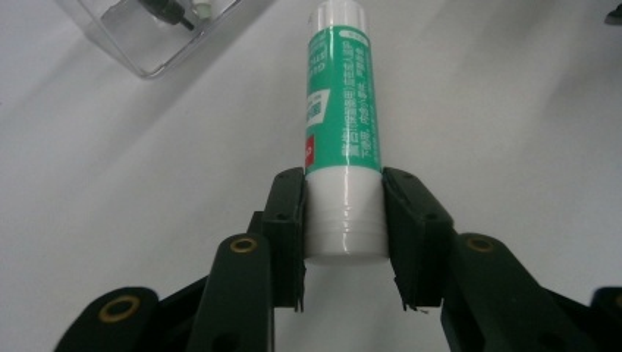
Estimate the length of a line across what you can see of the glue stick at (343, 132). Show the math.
Physical size ~ 2.0 cm
Opposite edges: (307, 132), (377, 132)
Apparent size = 377 - 307 = 70 px
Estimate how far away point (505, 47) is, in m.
0.181
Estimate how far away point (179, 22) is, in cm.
17.0
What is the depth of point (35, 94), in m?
0.170
